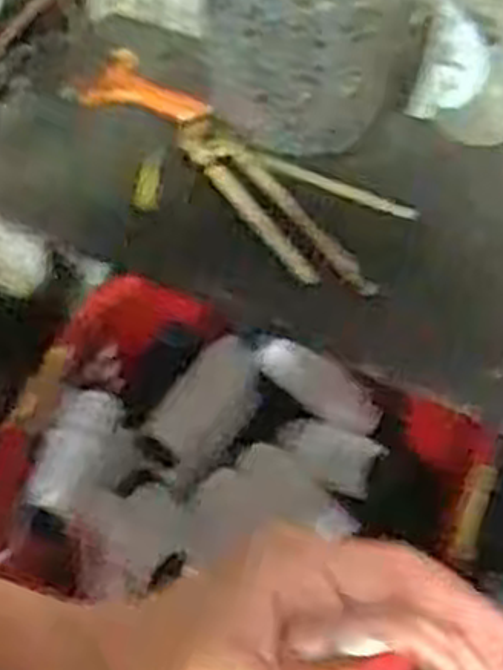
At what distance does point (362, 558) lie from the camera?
347 millimetres

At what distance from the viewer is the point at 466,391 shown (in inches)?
32.17

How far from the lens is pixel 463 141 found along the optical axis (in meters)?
1.03

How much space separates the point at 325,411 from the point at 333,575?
853 millimetres

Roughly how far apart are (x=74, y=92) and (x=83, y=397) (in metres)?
0.30

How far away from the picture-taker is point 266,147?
986 millimetres

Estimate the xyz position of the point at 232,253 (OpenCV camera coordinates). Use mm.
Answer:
(-14, -60, 904)

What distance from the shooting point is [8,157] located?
98.3 cm

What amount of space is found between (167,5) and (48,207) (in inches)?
10.45

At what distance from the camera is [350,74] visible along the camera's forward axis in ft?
2.99

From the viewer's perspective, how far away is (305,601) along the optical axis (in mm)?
352

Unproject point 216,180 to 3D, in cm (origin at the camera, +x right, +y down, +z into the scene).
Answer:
(-2.6, -11.8, 94.0)

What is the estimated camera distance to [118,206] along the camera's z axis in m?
0.94

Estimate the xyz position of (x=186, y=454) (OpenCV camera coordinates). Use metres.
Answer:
(-0.066, 0.124, 1.202)

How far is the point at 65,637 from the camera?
14.41 inches
